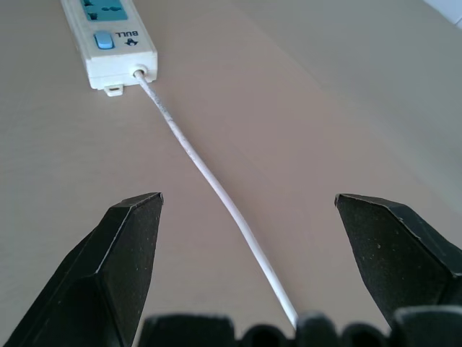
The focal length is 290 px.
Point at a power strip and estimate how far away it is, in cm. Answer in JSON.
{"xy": [114, 45], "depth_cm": 23.9}
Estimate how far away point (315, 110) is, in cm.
34.6
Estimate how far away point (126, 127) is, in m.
0.256
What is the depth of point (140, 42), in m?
0.249
